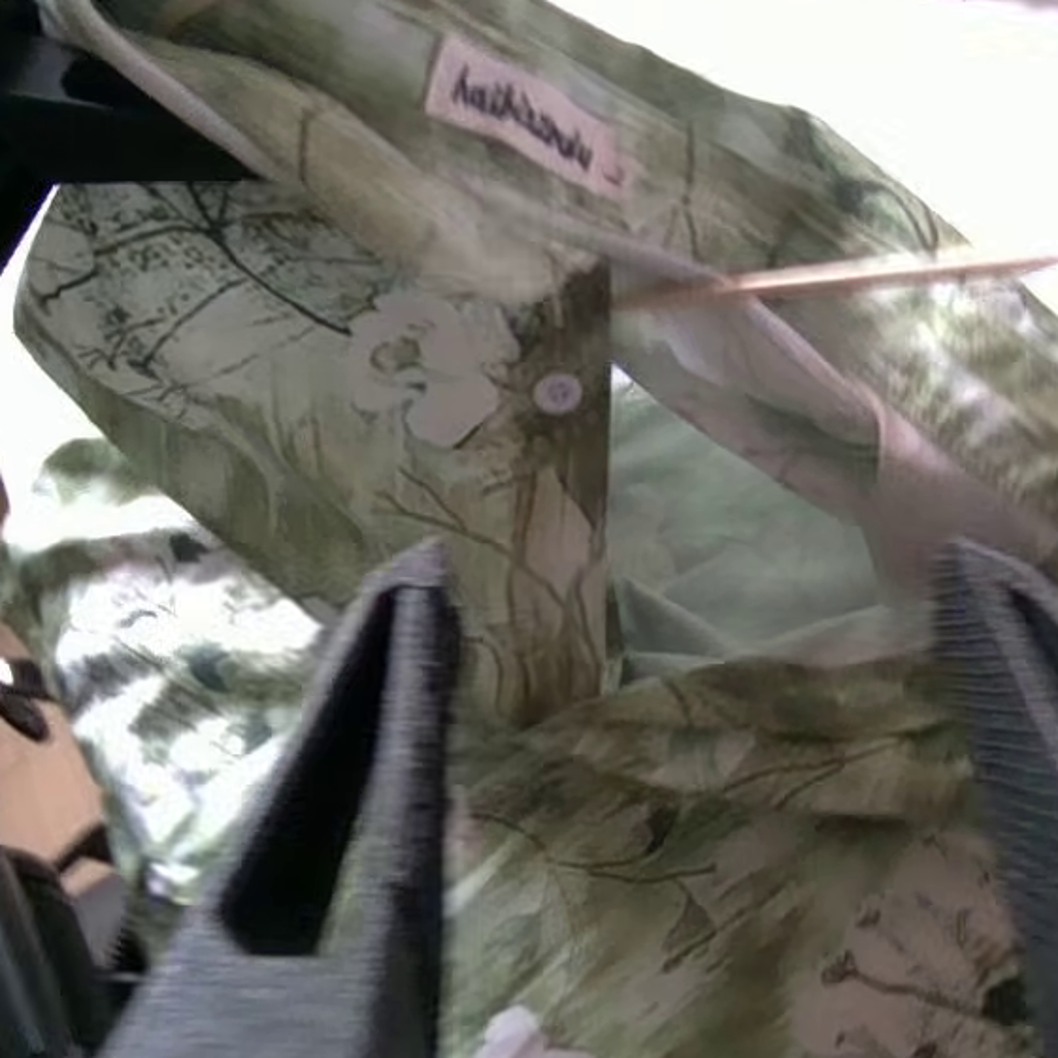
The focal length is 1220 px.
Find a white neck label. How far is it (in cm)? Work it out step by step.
Location: (491, 97)
Edges: (432, 70), (624, 166)
Span in the image = √((624 - 432)² + (166 - 70)²) = 215 px
True span ≈ 4.0 cm
Distance from the camera = focal length · true span / span in the image = 1220 · 4.0 / 215 = 22.7 cm
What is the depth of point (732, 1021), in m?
0.35
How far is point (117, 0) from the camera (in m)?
0.22
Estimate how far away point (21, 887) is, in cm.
58.9
